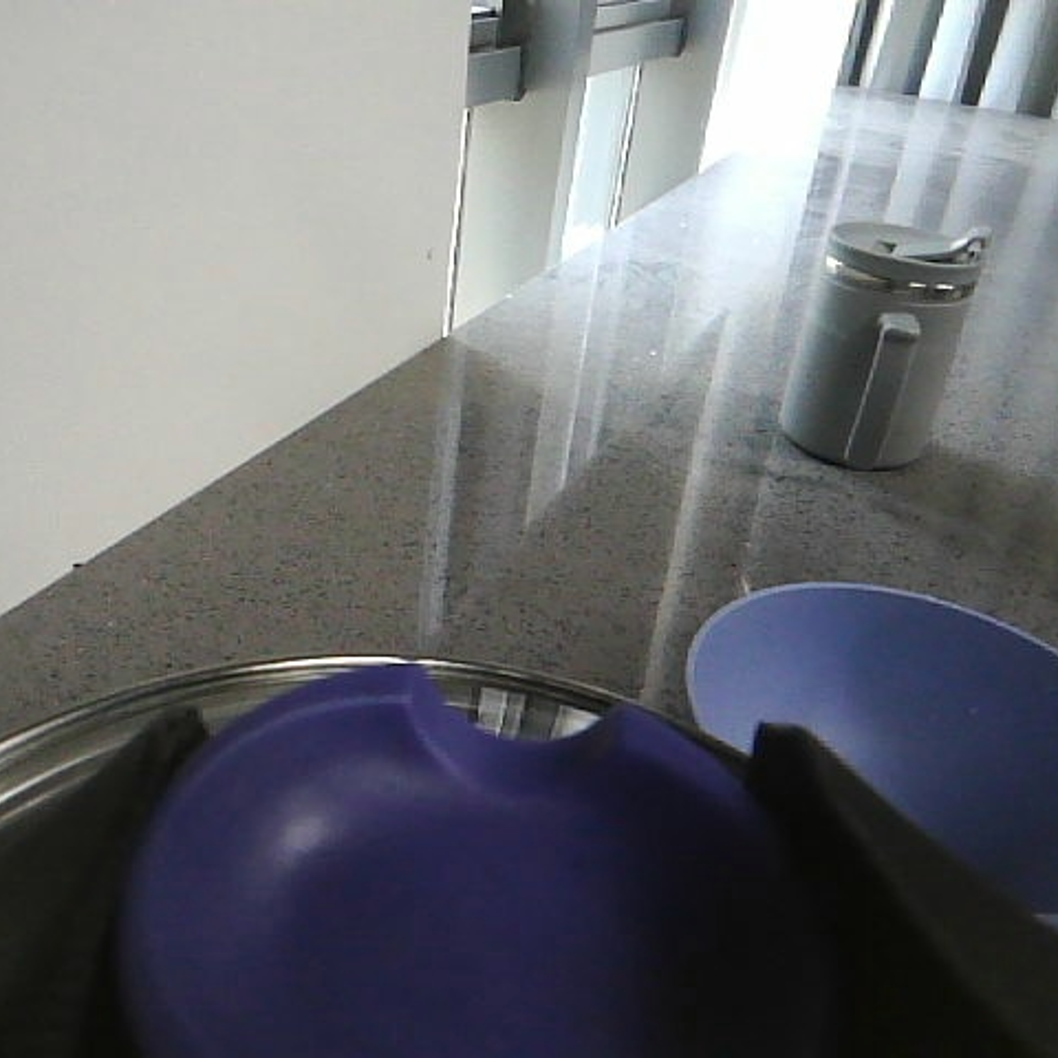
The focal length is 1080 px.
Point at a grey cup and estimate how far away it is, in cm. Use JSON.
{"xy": [889, 307], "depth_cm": 58.2}
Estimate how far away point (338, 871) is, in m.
0.090
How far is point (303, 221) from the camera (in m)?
0.529
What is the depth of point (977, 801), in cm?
37.5
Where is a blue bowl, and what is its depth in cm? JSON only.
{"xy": [369, 876], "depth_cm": 9.0}
